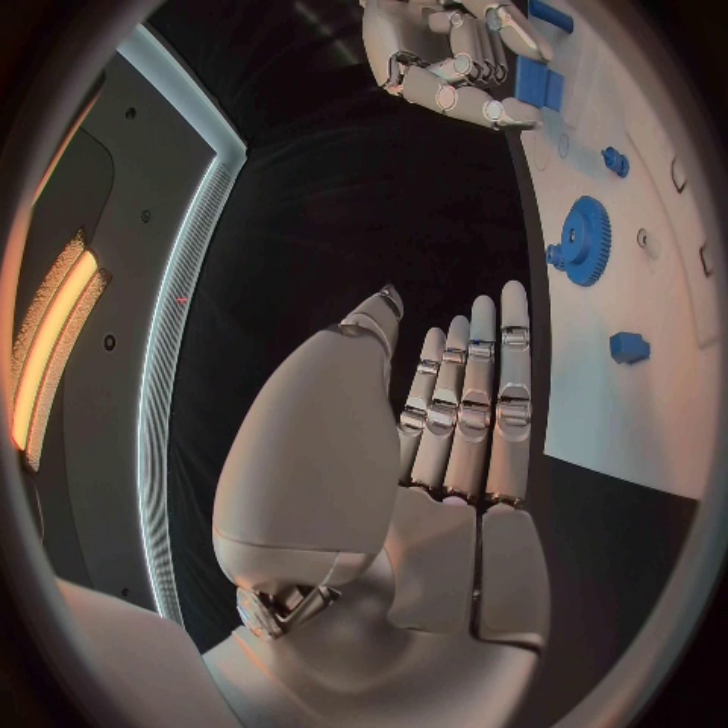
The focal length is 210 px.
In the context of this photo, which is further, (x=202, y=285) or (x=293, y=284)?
(x=202, y=285)

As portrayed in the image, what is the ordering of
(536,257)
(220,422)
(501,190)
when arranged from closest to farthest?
(536,257), (501,190), (220,422)

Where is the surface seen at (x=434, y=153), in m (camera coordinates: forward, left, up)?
(0.639, -0.270, 0.684)

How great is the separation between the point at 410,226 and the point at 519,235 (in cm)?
37.0

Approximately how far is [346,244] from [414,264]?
24.9 centimetres

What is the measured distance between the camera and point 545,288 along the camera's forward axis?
0.19 meters

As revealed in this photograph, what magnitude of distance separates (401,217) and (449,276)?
244mm

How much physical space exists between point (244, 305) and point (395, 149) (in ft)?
2.77

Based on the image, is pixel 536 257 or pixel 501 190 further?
pixel 501 190

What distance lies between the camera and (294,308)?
69.3 cm

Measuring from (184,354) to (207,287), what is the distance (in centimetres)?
33.7

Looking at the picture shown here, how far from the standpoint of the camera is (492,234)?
0.54 metres

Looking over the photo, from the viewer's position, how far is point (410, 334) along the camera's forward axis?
1.879ft

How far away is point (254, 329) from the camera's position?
74.0cm

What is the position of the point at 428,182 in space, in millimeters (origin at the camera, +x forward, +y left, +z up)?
(627, -223, 538)

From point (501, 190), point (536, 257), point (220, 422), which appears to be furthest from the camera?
point (220, 422)

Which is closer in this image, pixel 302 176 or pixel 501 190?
pixel 501 190

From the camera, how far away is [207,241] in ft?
3.23

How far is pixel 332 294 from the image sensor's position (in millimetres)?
658

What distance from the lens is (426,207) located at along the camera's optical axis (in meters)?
0.61

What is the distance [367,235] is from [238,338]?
2.006ft

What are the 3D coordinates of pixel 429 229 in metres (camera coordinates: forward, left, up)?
(0.600, -0.203, 0.353)

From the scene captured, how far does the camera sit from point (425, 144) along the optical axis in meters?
0.66
